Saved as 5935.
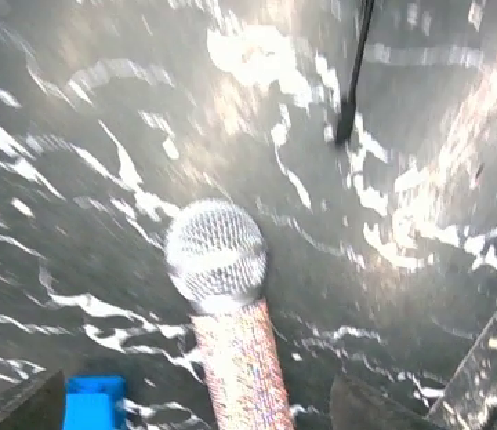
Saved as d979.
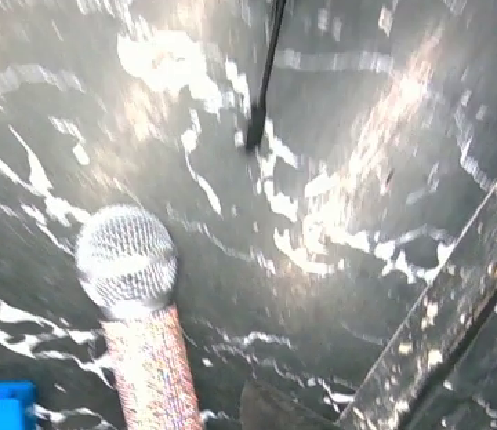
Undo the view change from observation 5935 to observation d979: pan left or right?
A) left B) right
A
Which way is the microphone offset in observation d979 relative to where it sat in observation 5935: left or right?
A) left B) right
A
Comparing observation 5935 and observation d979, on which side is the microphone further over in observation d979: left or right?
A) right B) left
B
